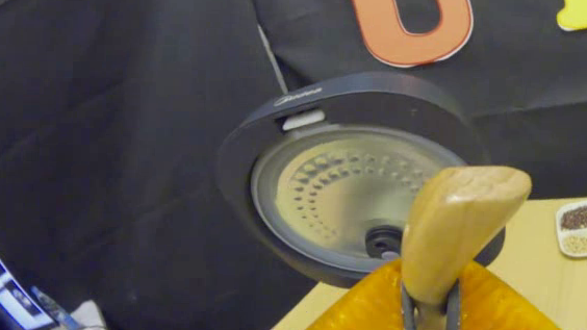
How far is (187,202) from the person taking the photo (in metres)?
0.85

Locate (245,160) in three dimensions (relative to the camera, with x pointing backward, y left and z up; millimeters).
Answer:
(-239, 35, 3)

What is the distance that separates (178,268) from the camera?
2.785 feet

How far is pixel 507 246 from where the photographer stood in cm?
50.8

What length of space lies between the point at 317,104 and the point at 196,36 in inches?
29.36

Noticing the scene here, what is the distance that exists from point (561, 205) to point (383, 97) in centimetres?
60.0

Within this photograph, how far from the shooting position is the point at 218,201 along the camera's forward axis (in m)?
0.89

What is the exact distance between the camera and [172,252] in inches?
33.08

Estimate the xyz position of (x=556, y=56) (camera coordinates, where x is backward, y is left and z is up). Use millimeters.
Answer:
(-475, -499, 240)

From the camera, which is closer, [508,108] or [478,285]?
[478,285]

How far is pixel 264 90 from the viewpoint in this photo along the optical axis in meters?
0.90

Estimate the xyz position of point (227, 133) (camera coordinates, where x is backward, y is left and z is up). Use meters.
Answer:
(-0.879, 0.179, 0.086)

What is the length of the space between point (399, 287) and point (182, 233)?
83.0cm

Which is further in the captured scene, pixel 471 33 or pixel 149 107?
pixel 149 107

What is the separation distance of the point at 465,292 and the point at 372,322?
36mm

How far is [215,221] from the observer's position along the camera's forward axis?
0.89 meters

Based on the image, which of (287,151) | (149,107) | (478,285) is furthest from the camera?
(149,107)

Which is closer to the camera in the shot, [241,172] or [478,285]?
[478,285]

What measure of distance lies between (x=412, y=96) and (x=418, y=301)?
12.0 cm

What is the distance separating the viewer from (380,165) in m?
0.22

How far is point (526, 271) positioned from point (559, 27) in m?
0.54

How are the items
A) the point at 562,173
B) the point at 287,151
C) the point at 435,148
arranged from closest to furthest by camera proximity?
the point at 435,148, the point at 287,151, the point at 562,173

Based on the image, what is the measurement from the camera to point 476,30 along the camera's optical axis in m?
0.56
